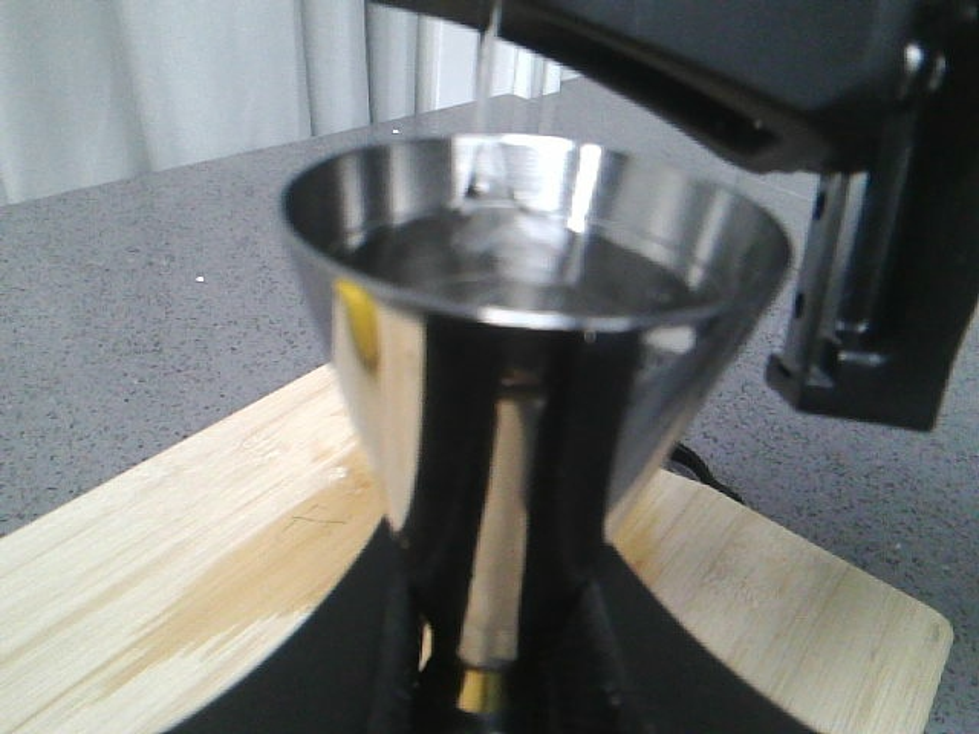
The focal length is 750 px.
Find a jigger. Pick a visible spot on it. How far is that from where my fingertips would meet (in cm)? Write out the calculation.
Where the fingertips would meet: at (487, 550), depth ≈ 11.6 cm
Jigger: at (531, 321), depth ≈ 5.5 cm
Ahead = object depth - fingertip depth = 5.5 - 11.6 = -6.1 cm
Right of the fingertips ≈ 0.3 cm
Down from the fingertips ≈ -3.4 cm
Distance = √(ahead² + right² + down²) = √((-6.1)² + 0.3² + (-3.4)²) = 7.0 cm
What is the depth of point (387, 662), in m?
0.069
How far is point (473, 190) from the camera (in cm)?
10.4
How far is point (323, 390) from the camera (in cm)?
35.6
